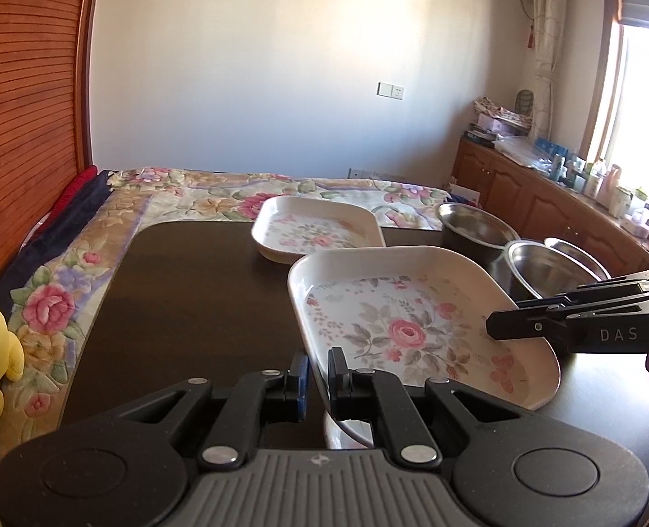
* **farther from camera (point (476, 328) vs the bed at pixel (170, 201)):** the bed at pixel (170, 201)
